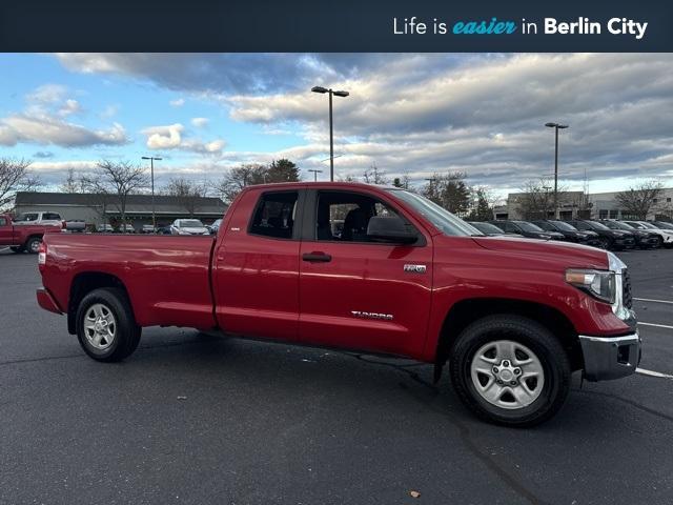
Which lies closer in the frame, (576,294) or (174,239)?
(576,294)

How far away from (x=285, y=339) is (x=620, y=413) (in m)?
2.85

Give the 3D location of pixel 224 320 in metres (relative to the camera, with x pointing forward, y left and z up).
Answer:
(4.68, 1.06, -0.64)

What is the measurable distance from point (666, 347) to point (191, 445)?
5.69 m

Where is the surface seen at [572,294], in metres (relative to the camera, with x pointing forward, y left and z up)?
(3.51, -1.68, -0.29)

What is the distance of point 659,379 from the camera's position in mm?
4816

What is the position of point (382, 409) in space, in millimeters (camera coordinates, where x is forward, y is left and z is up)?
(4062, -375, -1291)

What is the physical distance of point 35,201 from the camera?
74.3m

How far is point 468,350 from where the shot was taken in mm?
3781

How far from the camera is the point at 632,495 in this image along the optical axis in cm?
281

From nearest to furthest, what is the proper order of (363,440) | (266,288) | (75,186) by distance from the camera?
(363,440) < (266,288) < (75,186)

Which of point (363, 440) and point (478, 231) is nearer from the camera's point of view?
point (363, 440)

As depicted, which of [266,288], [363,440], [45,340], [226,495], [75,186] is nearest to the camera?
[226,495]

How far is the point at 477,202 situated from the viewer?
6725 centimetres

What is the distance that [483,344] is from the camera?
3779 mm

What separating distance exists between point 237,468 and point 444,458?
4.39 ft

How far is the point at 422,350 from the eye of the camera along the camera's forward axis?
12.9 ft

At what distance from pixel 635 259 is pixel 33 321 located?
21.8 meters

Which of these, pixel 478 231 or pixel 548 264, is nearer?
pixel 548 264

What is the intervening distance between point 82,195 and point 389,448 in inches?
3340

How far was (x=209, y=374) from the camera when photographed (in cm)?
499

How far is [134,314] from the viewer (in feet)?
16.9

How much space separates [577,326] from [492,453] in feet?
3.54
